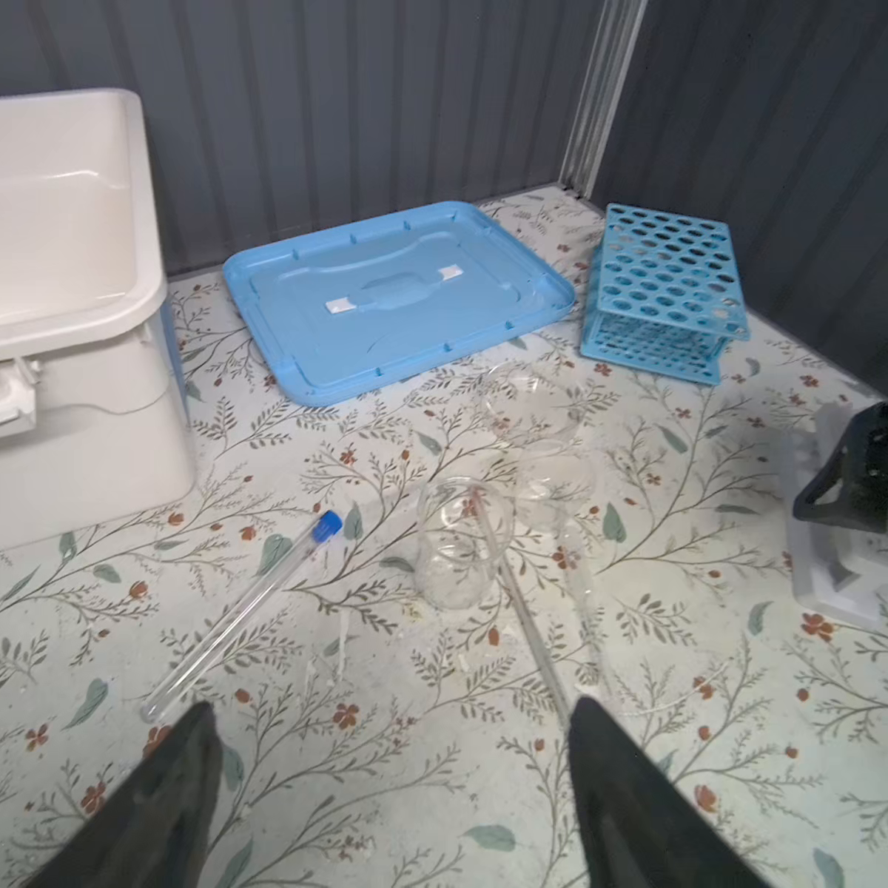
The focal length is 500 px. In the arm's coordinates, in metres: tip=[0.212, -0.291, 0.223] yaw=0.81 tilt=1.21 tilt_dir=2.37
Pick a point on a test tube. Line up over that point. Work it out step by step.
Test tube: pixel (324, 528)
Where the gripper would land: (376, 860)
Error right in the image: about -0.040 m
Error up in the image: about 0.174 m
Image right, in the arm's axes = (cos(yaw), sin(yaw)) = (cos(0.81), sin(0.81)) = (0.689, 0.724)
Image up, in the arm's axes = (-sin(yaw), cos(yaw)) = (-0.724, 0.689)
Move = error right * image right + error up * image up = -0.040 * (0.689, 0.724) + 0.174 * (-0.724, 0.689) = (-0.154, 0.091) m
New position = tip + move = (0.212, -0.291) + (-0.154, 0.091) = (0.058, -0.200) m
Distance to move = sqrt((-0.154)^2 + 0.091^2) = 0.179 m
Lined up to begin with (within 0.02 m)? 0.179 >= 0.02, so no
